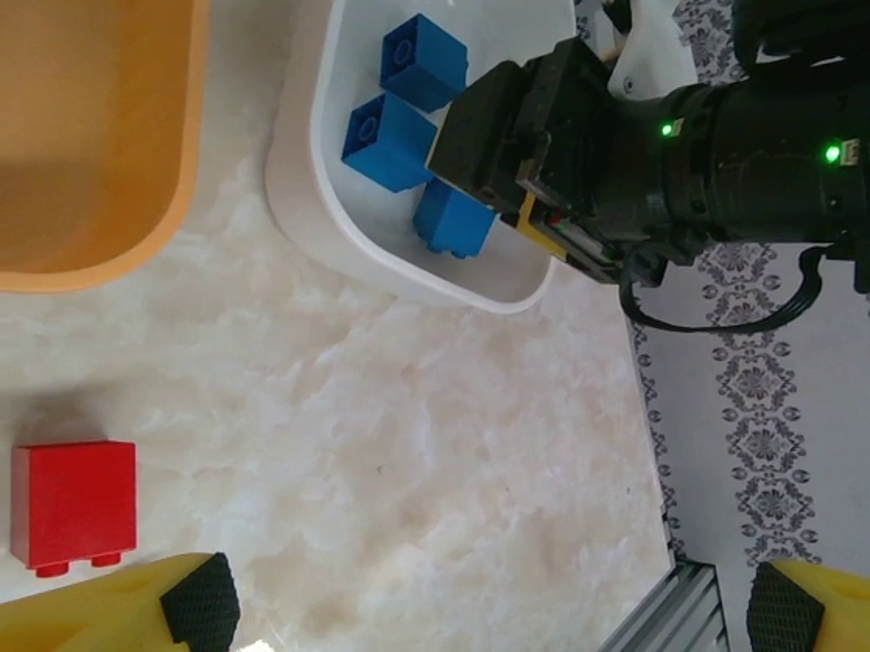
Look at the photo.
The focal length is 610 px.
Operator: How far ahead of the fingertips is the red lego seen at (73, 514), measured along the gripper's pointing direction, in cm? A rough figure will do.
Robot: 9
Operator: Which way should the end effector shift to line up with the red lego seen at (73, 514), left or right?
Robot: left
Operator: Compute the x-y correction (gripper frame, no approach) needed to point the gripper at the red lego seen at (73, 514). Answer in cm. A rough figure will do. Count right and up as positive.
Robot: [-14, -6]
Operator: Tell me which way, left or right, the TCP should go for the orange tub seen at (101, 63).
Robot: left
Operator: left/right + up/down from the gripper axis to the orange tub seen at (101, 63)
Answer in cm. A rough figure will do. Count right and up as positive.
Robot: [-16, 7]
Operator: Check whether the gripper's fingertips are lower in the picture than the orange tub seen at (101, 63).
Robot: yes
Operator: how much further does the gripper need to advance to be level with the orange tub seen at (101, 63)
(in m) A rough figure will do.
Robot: 0.20
